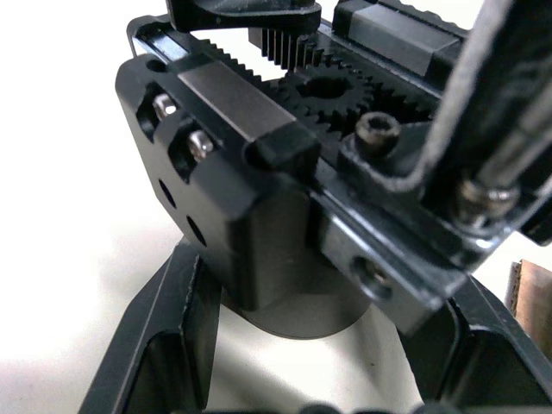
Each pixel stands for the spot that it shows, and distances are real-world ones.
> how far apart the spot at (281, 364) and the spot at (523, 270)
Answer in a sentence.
It's about 8 cm.
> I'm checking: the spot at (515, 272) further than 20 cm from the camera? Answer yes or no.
no
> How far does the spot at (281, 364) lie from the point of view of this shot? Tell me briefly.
Roughly 9 cm.
